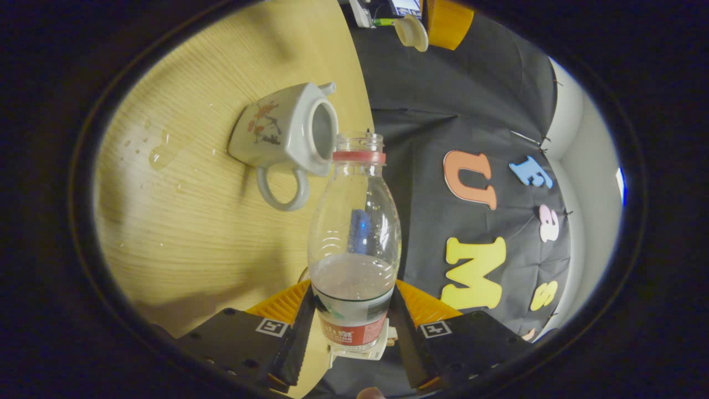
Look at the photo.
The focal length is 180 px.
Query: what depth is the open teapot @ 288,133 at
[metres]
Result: 0.089
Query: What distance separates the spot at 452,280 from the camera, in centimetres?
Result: 54.6
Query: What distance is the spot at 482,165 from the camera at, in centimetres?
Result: 75.5
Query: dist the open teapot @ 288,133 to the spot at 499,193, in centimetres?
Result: 97.1
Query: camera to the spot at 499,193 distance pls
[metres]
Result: 0.688
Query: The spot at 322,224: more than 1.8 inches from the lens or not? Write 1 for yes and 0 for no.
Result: 1
